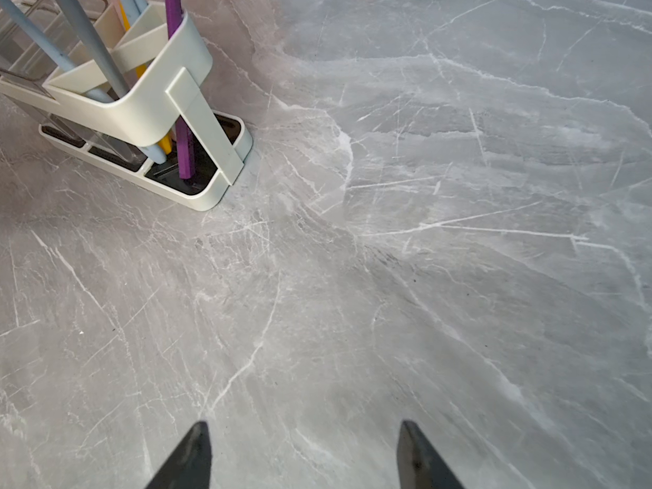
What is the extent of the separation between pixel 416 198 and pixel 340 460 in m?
0.17

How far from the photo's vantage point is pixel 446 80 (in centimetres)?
30.0

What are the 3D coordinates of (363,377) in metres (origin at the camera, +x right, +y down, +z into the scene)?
(0.022, 0.077, 0.223)

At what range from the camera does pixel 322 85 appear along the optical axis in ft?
1.06

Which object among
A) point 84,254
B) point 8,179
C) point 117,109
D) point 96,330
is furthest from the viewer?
point 8,179

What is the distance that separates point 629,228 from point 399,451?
221 mm

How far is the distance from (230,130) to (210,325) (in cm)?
15.3

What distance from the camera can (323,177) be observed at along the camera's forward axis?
0.28 metres

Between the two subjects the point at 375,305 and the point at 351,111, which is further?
the point at 351,111

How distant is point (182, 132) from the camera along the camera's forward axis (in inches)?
10.03

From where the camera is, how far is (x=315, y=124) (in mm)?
306

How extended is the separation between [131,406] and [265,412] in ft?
0.32

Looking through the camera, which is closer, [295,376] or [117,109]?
[117,109]

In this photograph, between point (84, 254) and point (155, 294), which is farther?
point (84, 254)

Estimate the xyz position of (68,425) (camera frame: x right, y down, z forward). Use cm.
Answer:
(-18.3, 11.9, 24.1)

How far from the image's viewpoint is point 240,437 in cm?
22.1

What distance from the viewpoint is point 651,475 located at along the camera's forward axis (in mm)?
186

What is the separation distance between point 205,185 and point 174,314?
0.10 meters

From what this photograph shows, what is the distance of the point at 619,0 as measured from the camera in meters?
0.30

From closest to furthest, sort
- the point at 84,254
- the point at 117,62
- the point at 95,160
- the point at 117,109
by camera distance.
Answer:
the point at 117,109 → the point at 117,62 → the point at 84,254 → the point at 95,160

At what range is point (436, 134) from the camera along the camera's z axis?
0.28 metres

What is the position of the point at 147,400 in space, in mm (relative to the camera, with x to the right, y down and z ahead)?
(-124, 100, 239)

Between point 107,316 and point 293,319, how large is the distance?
0.494ft
